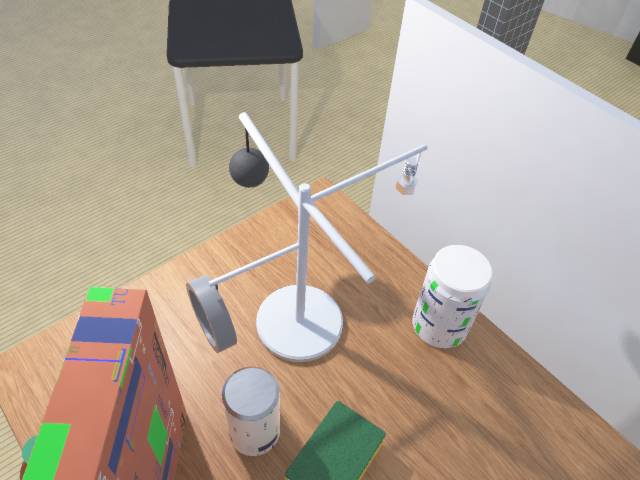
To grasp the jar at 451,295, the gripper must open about 8.0cm.
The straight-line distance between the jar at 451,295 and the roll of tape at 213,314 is 30.4cm.
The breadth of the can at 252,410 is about 6.3cm.
